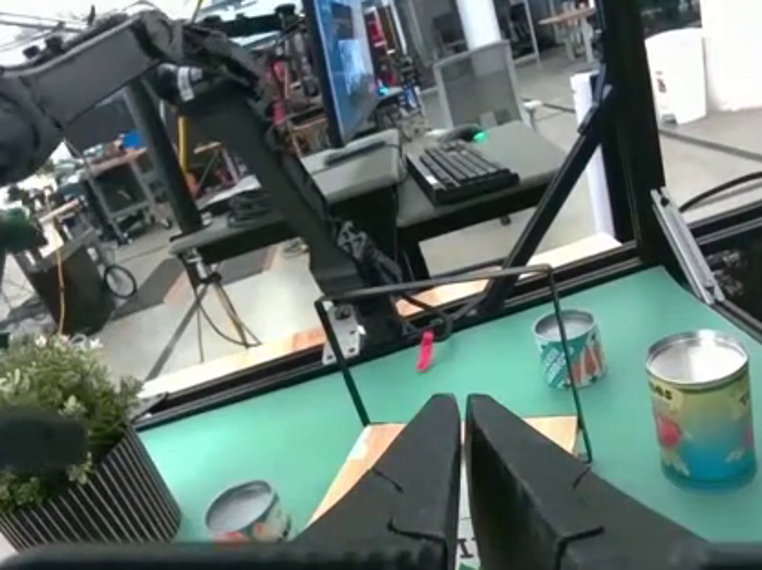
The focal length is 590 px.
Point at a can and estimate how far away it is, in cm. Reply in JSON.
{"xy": [697, 362], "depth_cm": 41.0}
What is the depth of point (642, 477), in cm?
45.8
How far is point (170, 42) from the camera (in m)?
0.460
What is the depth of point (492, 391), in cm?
62.2
